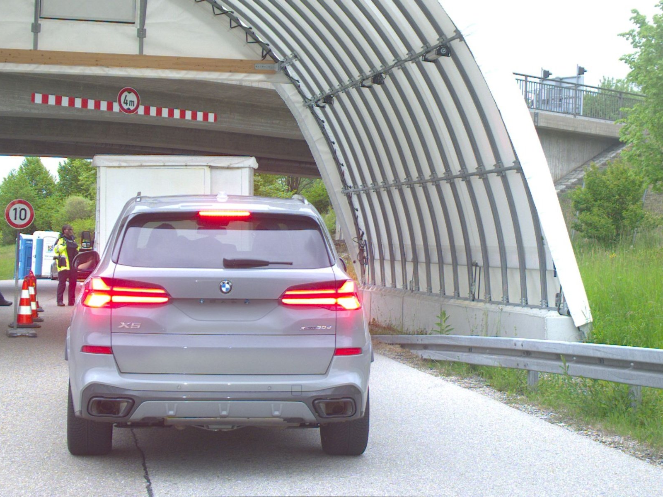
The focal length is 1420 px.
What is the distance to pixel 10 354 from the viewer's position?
16.9m

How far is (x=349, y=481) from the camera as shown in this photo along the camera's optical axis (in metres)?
8.73

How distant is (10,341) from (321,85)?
9.10 m

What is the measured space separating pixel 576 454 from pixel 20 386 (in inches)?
232

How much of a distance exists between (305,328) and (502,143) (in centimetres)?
1047

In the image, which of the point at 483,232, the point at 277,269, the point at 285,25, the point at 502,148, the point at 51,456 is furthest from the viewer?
the point at 285,25

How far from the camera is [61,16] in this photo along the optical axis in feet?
83.9

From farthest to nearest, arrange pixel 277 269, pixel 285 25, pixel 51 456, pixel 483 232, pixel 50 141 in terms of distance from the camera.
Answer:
pixel 50 141, pixel 285 25, pixel 483 232, pixel 51 456, pixel 277 269

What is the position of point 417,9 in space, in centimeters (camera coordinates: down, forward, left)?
(-314, 1878, -113)

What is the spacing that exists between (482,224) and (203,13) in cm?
832

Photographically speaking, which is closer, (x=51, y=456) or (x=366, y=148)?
(x=51, y=456)

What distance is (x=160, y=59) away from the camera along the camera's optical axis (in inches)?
1018

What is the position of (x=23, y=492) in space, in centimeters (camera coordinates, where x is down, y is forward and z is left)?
(139, 814, 177)

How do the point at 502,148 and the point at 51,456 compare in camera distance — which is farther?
the point at 502,148

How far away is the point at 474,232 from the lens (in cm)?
2079

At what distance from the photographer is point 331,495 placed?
8218mm

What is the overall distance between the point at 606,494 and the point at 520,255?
10.9m

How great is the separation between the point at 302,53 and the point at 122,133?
2024 centimetres

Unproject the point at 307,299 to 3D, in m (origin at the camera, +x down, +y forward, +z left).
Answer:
(0.31, 8.63, 0.15)

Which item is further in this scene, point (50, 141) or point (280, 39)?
point (50, 141)

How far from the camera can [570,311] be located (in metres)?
17.4

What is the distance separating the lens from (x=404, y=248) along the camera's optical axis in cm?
2472

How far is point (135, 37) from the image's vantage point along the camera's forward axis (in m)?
25.9
